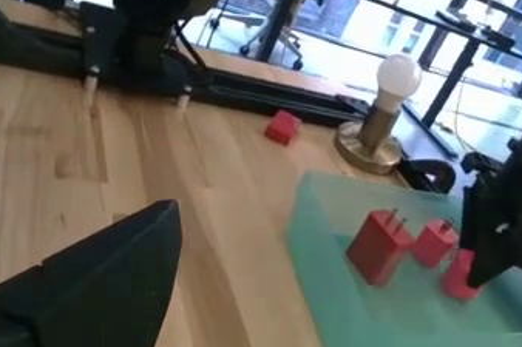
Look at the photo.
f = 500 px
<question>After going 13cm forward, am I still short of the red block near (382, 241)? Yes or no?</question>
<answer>Yes</answer>
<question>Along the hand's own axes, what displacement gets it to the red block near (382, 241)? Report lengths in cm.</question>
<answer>Right 5.3cm, down 20.9cm and forward 31.2cm</answer>
